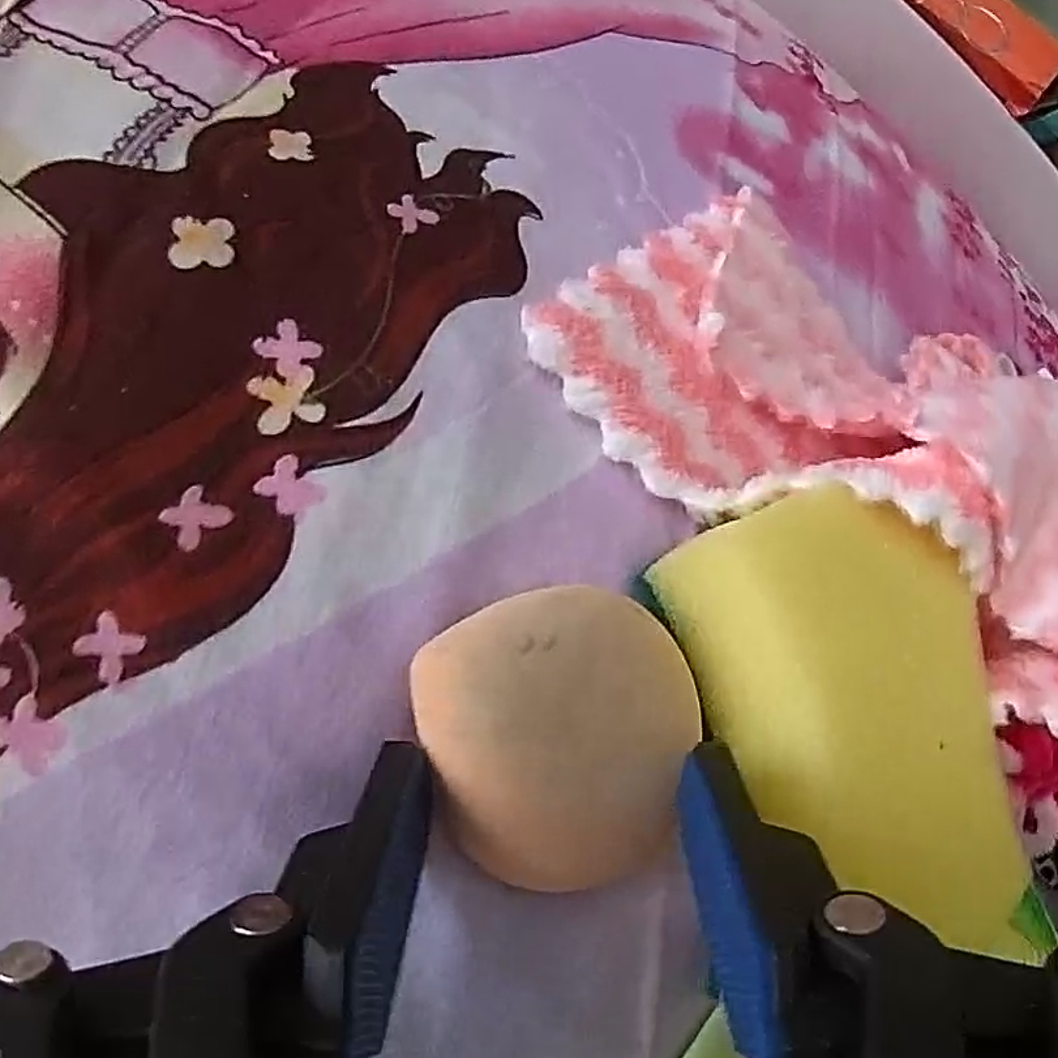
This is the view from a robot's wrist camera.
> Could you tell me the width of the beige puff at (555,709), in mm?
43 mm
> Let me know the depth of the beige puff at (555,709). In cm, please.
11.8 cm
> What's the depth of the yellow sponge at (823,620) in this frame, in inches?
5.0 in
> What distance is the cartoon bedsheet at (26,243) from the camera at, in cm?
10.7 cm
